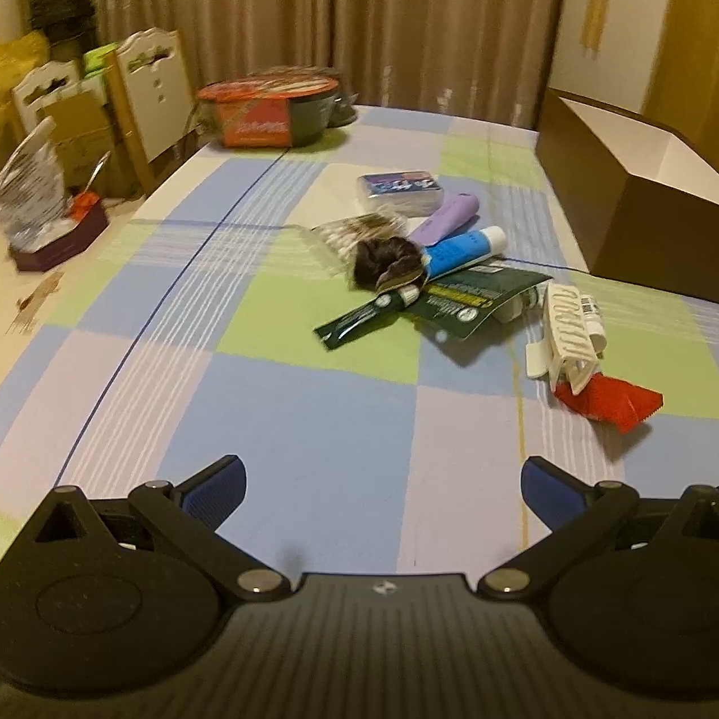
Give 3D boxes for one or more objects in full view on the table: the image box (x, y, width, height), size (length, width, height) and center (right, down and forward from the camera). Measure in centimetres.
1. white plastic clip: [526, 281, 72, 114], [8.7, 3.1, 4.9], [13.8, -0.8, 27.2] cm

